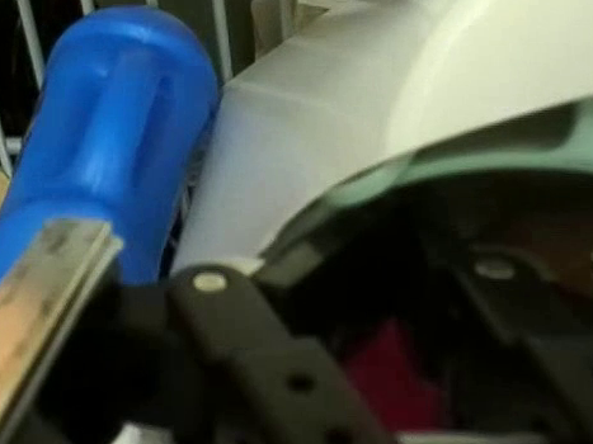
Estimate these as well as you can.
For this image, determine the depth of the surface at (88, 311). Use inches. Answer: 4.7in
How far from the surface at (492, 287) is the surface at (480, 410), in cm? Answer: 1.6cm
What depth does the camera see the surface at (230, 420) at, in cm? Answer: 10.1cm
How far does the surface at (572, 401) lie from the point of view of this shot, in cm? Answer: 9.4cm
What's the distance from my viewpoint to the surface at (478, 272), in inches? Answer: 5.1in
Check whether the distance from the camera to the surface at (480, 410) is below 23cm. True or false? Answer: true
